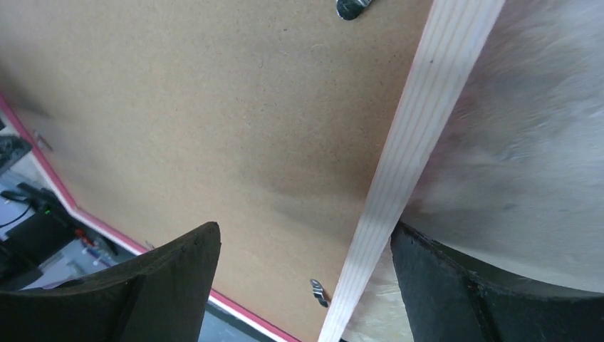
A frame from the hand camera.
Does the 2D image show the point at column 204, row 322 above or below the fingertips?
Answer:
below
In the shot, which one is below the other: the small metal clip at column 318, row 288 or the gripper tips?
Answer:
the small metal clip at column 318, row 288
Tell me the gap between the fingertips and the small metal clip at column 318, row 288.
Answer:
approx. 89 millimeters
